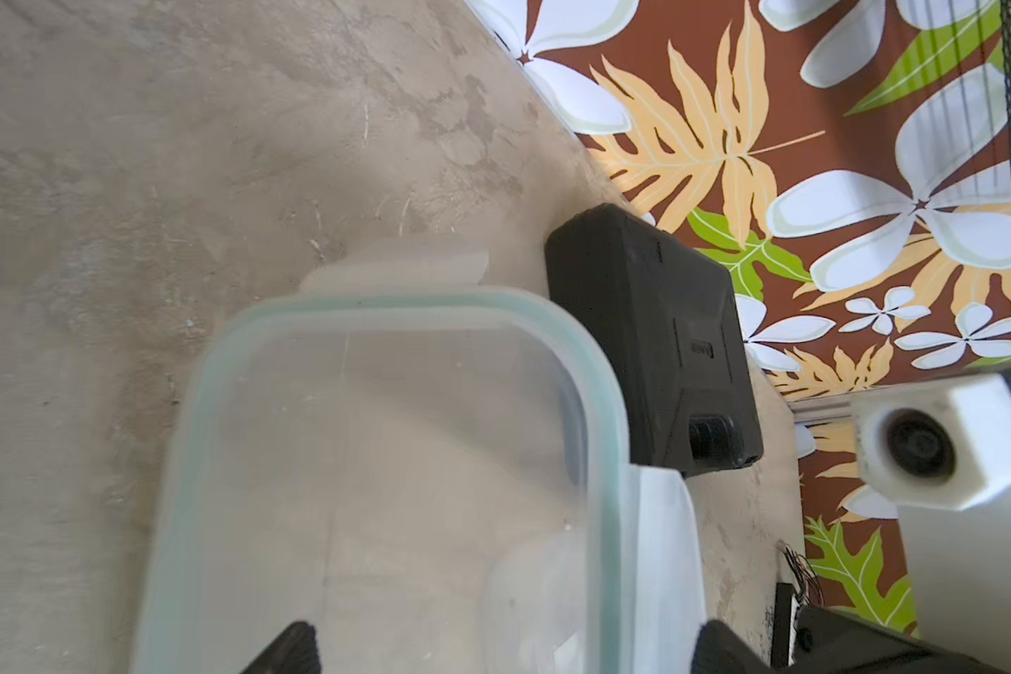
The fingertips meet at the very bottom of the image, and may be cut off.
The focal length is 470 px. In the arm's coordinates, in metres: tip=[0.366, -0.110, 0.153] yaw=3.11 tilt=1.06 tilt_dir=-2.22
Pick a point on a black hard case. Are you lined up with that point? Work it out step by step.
Black hard case: pixel (661, 348)
Spot straight below the gripper: (259, 603)
Error right in the image ~ 0.221 m
Error up in the image ~ 0.146 m
Image right, in the arm's axes = (cos(yaw), sin(yaw)) = (cos(3.11), sin(3.11)) = (-1.000, 0.032)
Image up, in the arm's axes = (-sin(yaw), cos(yaw)) = (-0.032, -1.000)
Move = error right * image right + error up * image up = 0.221 * (-1.000, 0.032) + 0.146 * (-0.032, -1.000) = (-0.226, -0.139) m
New position = tip + move = (0.366, -0.110) + (-0.226, -0.139) = (0.140, -0.249) m
Length of the move = sqrt((-0.226)**2 + (-0.139)**2) = 0.265 m
Lined up (within 0.02 m)? 0.265 >= 0.02, so no
